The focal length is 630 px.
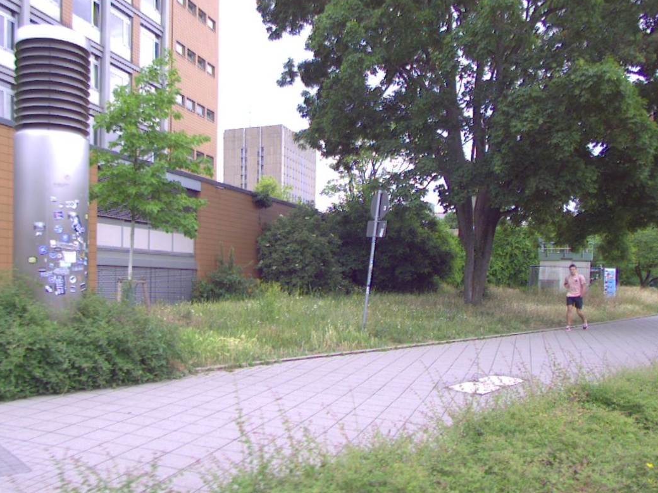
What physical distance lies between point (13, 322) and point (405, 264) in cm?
2666

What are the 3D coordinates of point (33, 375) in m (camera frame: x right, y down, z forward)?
(-3.25, 1.36, 6.52)

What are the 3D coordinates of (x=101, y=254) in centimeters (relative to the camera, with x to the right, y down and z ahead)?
(-696, 23, 1854)

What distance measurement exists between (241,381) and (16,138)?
409 centimetres

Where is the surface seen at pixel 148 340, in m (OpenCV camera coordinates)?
(-2.31, 1.16, 7.78)

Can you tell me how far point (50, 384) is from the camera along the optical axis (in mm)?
6598

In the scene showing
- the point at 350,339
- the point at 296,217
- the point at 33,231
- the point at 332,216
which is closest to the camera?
the point at 33,231

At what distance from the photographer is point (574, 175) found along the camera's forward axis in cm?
1860

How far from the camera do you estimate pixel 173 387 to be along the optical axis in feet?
23.8

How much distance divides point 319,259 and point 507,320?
11.4 metres

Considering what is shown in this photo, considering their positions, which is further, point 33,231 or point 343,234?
point 343,234

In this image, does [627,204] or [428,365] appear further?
[627,204]

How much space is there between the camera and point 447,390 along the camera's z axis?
800 centimetres

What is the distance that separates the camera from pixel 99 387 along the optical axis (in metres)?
7.04

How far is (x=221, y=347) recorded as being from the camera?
30.2ft

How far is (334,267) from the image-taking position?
28295 mm

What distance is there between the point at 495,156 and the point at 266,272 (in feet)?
40.7

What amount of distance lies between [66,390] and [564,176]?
51.3 ft

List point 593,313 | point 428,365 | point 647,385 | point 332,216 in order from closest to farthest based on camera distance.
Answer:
1. point 647,385
2. point 428,365
3. point 593,313
4. point 332,216

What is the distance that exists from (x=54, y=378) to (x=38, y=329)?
548 millimetres

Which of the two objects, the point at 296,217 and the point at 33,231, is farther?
the point at 296,217

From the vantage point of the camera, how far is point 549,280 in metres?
35.5

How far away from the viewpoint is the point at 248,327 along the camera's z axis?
1107 centimetres
